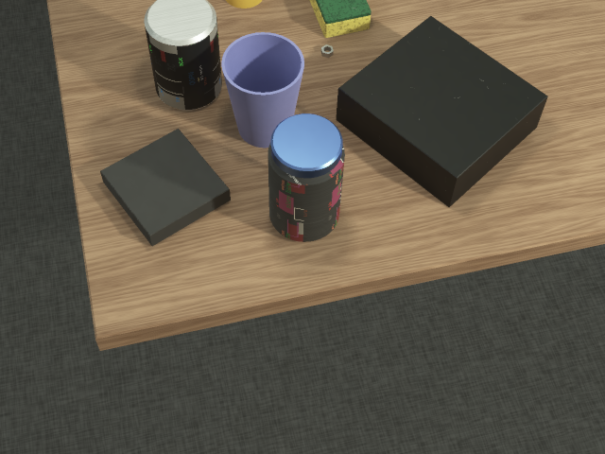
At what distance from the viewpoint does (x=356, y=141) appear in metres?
1.025

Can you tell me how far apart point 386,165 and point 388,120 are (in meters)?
0.057

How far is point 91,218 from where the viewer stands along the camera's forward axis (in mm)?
968

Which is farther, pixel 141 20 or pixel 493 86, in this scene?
pixel 141 20

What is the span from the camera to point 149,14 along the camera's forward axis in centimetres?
96.9

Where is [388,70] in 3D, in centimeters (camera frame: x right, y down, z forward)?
(9.1, -16.6, 100.8)

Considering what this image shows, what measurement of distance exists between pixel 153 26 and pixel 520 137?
0.402 meters

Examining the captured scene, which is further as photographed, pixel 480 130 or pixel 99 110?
pixel 99 110

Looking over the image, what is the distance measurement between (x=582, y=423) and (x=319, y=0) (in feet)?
3.292

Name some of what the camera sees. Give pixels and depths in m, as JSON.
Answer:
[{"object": "box", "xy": [165, 186], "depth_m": 0.964}, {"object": "jar", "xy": [305, 177], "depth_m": 0.860}]

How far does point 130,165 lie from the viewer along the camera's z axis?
3.205 feet

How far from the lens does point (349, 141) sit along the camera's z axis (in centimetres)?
102.5

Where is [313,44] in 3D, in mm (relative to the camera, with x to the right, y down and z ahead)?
(13, -211, 1098)

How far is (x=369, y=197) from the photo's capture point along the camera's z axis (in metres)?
0.987

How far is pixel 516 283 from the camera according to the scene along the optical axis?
6.138 ft

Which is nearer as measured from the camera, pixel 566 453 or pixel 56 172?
pixel 566 453

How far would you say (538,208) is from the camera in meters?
0.983

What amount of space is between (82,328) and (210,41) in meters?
0.971
